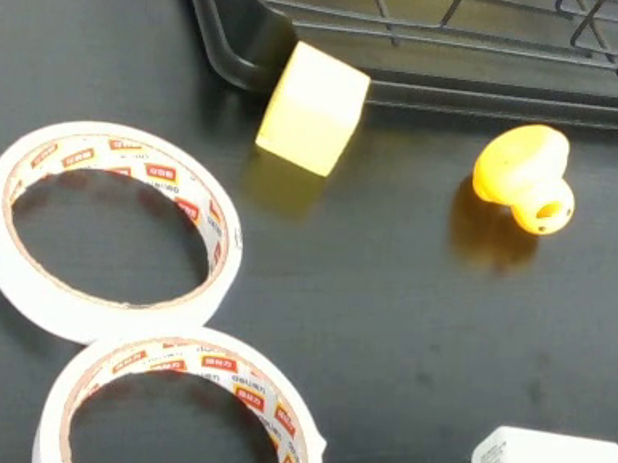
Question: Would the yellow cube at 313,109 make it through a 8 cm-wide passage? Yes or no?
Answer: yes

